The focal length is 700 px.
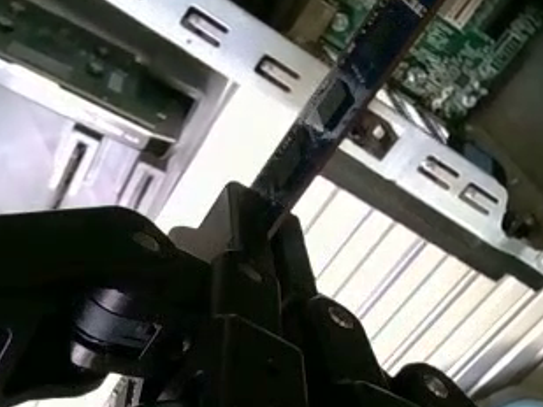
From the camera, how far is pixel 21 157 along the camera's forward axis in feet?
1.183

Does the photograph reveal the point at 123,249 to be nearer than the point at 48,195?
Yes

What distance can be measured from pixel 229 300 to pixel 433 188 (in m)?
0.106

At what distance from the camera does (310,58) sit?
7.10 inches

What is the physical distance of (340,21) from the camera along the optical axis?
33.2cm

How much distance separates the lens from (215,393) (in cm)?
8.1

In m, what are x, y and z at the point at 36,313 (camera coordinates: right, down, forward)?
(-0.031, 0.015, 0.090)

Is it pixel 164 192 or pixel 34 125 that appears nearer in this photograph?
pixel 34 125

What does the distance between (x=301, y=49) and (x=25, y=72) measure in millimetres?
138

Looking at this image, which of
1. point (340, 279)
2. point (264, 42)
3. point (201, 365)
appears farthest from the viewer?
point (340, 279)

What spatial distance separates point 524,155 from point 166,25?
0.188 metres

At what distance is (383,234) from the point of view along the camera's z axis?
39.8cm

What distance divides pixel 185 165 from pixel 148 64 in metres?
0.066

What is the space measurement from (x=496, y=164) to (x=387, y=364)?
23.6 cm

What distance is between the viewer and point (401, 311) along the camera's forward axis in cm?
42.3

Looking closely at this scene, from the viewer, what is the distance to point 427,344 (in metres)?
0.434

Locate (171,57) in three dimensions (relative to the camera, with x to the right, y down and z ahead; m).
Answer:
(-0.048, -0.069, 0.330)

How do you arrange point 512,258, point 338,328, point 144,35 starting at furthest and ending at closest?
point 144,35 > point 512,258 > point 338,328

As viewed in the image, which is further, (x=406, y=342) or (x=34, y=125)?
(x=406, y=342)

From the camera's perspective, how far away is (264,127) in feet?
1.204

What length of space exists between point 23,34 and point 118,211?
20.2 cm

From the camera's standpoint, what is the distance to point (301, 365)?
9.4cm

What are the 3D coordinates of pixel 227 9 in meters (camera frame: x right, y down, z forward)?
(-0.011, -0.047, 0.174)
